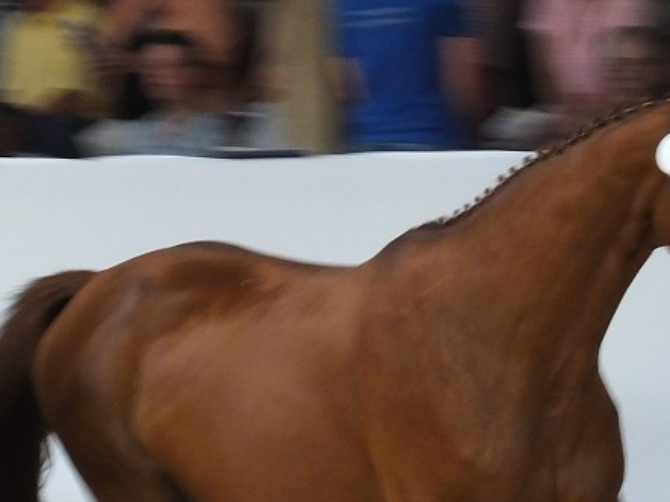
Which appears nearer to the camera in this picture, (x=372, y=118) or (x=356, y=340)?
(x=356, y=340)

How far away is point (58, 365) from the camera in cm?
1252

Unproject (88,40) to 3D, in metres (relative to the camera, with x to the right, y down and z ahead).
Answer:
(-0.81, -0.69, 14.71)

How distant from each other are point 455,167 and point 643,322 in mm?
708

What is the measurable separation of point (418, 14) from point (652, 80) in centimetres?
103

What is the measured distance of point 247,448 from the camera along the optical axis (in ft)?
38.1

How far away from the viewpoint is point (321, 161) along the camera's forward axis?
12.9 meters

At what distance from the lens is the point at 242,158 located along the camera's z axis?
1312 centimetres

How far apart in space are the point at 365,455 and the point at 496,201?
32.6 inches

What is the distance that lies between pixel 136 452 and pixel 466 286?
1854 mm

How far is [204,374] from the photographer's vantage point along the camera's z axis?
11.8 metres

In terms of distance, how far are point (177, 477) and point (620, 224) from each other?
2.18 meters

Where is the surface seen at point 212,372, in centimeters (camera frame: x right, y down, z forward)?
(-32, 32, 1179)

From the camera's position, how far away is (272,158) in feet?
42.7

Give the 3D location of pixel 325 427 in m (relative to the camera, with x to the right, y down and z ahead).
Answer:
(-0.02, 0.45, 11.28)

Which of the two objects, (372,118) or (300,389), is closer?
(300,389)

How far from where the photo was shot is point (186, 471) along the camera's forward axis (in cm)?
1198

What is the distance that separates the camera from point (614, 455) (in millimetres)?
10598

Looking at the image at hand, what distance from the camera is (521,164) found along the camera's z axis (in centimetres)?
1144

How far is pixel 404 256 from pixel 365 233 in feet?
5.94

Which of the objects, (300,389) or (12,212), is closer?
(300,389)
